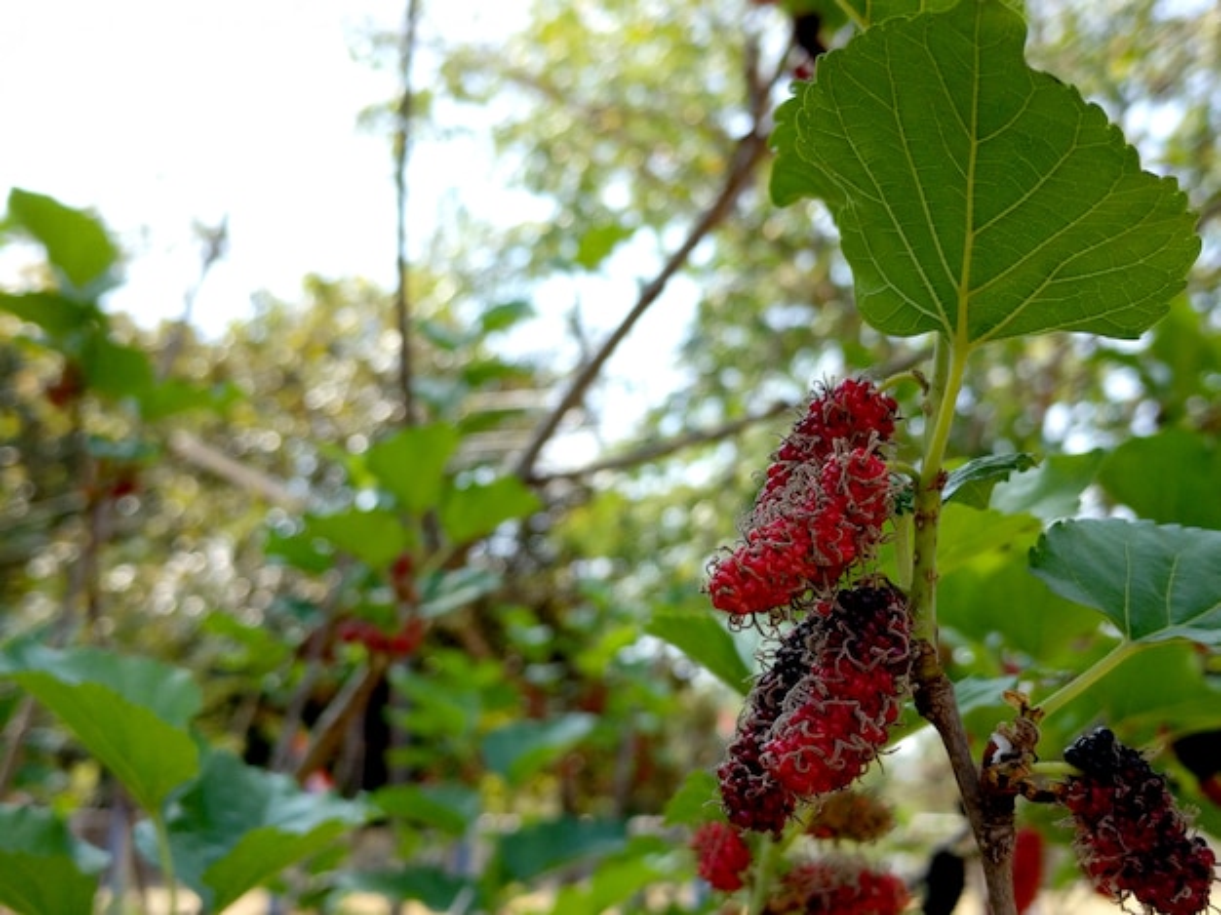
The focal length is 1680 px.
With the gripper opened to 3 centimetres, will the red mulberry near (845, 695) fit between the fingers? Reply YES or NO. YES
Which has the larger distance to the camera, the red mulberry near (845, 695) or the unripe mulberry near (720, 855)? the unripe mulberry
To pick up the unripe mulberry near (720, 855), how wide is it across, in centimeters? 1.2 centimetres
